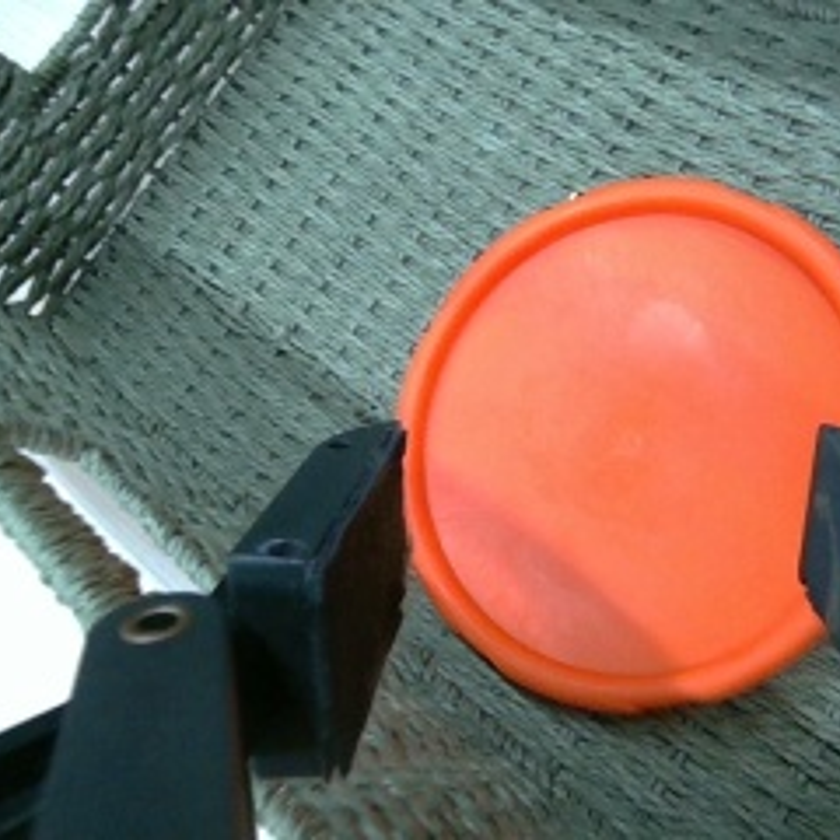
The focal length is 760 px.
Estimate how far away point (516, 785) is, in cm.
20.7
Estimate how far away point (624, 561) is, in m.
0.21
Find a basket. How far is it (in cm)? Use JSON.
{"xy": [138, 239], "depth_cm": 33.8}
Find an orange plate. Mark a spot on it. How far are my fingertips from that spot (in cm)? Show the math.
Where the fingertips would meet: pixel (591, 464), depth ~ 11.2 cm
Orange plate: pixel (652, 341), depth ~ 23.1 cm
Ahead = object depth - fingertip depth = 23.1 - 11.2 = 11.9 cm
Right of the fingertips ~ 2.8 cm
Down from the fingertips ~ -3.0 cm
Distance = sqrt(ahead**2 + right**2 + down**2) = sqrt(11.9**2 + 2.8**2 + (-3.0)**2) = 12.6 cm
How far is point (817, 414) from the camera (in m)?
0.20
